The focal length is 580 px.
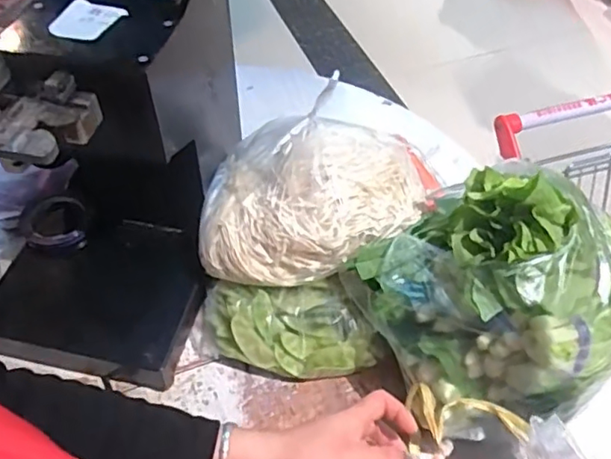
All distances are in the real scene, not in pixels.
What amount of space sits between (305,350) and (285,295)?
0.071 metres

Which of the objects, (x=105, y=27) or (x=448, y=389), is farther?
(x=448, y=389)

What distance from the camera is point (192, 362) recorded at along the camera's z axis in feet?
2.437

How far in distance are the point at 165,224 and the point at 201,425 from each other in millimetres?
398

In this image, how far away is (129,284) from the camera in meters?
0.764

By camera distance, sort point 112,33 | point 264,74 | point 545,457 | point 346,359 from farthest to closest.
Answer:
point 264,74, point 346,359, point 112,33, point 545,457

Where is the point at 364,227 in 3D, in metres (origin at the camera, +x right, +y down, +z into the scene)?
(0.071, -0.003, 0.696)

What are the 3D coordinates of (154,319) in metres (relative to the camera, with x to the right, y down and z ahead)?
(-0.184, 0.109, 0.721)

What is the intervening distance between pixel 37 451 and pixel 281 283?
430 mm

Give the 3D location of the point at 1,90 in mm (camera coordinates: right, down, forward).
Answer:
(-279, -129, 530)

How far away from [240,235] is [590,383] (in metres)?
0.407

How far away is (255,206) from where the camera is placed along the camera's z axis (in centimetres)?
69.2

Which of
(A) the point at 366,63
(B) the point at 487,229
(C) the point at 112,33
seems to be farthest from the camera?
(A) the point at 366,63

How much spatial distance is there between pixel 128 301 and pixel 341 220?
0.957 feet

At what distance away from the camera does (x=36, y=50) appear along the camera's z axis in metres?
0.529

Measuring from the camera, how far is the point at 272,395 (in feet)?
2.374

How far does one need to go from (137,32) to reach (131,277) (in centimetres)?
34.9

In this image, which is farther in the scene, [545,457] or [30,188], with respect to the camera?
[30,188]

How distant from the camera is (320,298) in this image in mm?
724

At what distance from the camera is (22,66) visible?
0.527 m

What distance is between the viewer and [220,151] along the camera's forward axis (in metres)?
0.764

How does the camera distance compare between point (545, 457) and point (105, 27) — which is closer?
point (545, 457)

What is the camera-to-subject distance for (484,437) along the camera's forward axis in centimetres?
61.4
